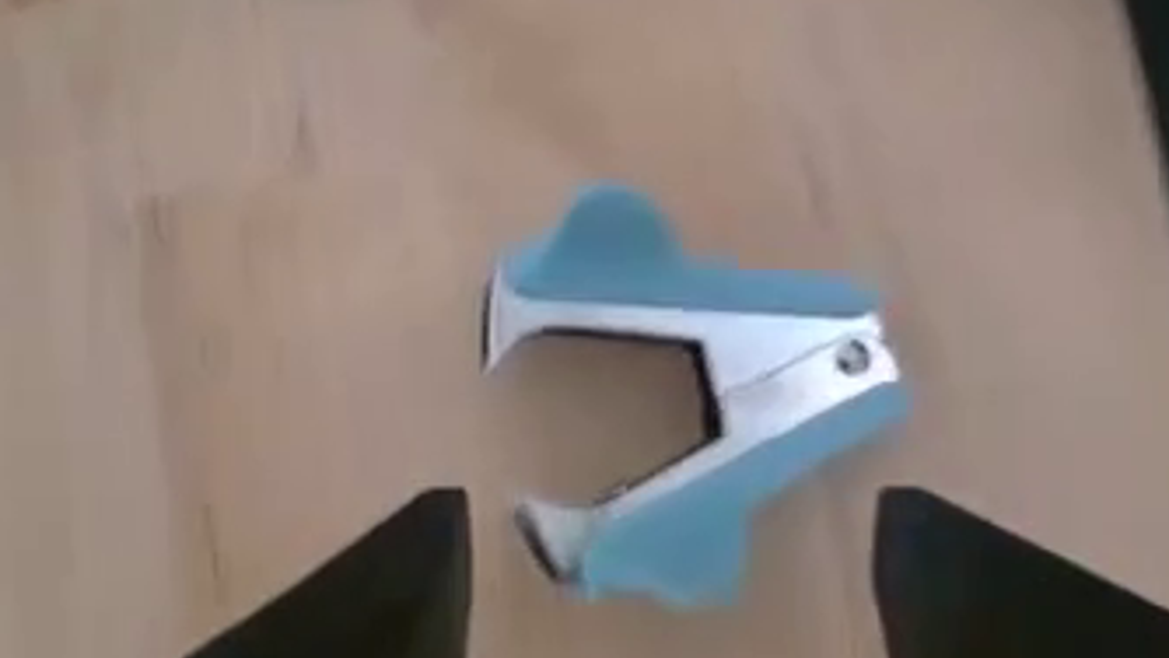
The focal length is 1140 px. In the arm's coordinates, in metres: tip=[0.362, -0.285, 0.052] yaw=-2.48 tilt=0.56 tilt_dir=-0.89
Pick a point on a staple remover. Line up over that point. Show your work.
Staple remover: pixel (698, 404)
Spot straight below the gripper: (664, 558)
Error right in the picture ≈ 0.005 m
Error up in the picture ≈ 0.023 m
Picture right, in the arm's axes = (cos(yaw), sin(yaw)) = (cos(-2.48), sin(-2.48)) = (-0.789, -0.614)
Picture up, in the arm's axes = (-sin(yaw), cos(yaw)) = (0.614, -0.789)
Move = error right × picture right + error up × picture up = 0.005 × (-0.789, -0.614) + 0.023 × (0.614, -0.789) = (0.010, -0.021) m
Goal = tip + move = (0.362, -0.285) + (0.010, -0.021) = (0.372, -0.306) m
Distance to move = √(0.010² + (-0.021)²) = 0.023 m
Lined up before moving (within 0.02 m)? 0.023 ≥ 0.02, so no
